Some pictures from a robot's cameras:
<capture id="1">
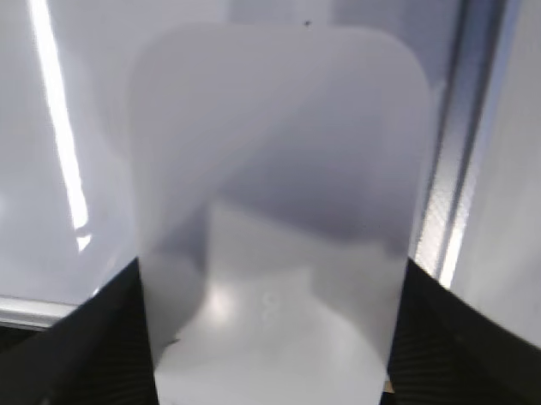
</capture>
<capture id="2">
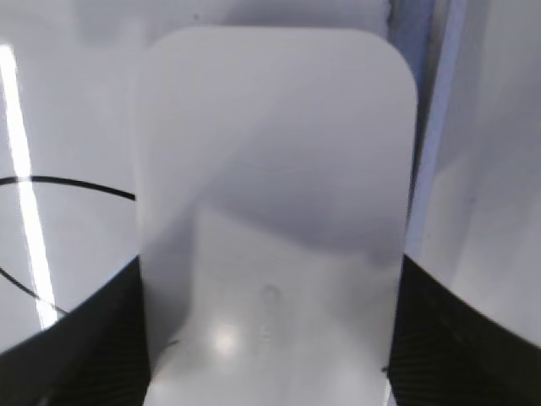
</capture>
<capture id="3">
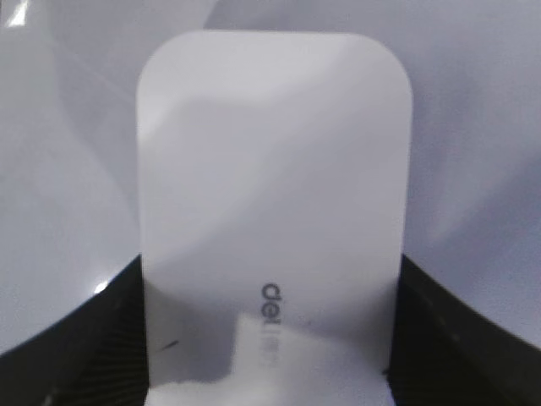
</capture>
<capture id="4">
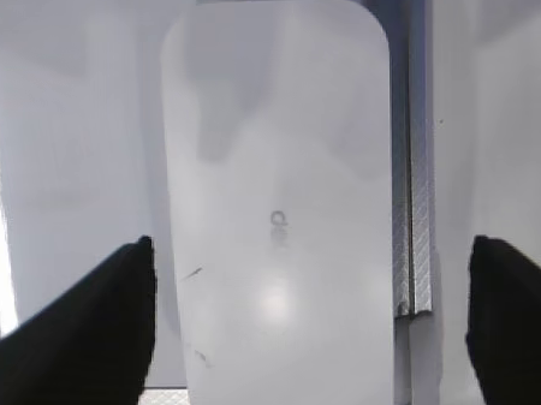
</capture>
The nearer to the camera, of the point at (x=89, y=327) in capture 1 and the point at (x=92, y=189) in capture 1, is the point at (x=89, y=327) in capture 1.
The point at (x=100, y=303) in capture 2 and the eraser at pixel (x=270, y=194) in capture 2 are 1.6 inches apart.
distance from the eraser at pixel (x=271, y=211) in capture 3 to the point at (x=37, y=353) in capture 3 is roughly 2.0 inches
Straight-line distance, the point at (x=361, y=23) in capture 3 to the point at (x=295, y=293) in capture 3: 2.9 inches.
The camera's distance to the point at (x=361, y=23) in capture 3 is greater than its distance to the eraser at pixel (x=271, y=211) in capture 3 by 0.9 inches.
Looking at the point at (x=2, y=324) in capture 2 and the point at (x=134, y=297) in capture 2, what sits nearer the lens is the point at (x=134, y=297) in capture 2.
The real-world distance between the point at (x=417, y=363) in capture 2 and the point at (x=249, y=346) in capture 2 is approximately 1.5 inches.
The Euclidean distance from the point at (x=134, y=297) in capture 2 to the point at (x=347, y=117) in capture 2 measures 2.4 inches.
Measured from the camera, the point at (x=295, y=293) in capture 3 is 3.8 inches away.
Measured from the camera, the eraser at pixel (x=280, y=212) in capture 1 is 3.7 inches away.
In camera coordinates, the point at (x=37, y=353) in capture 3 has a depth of 2.7 inches.
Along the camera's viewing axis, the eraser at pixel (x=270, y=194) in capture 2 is 3.6 inches out.
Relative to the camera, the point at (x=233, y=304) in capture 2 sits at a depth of 3.8 inches.
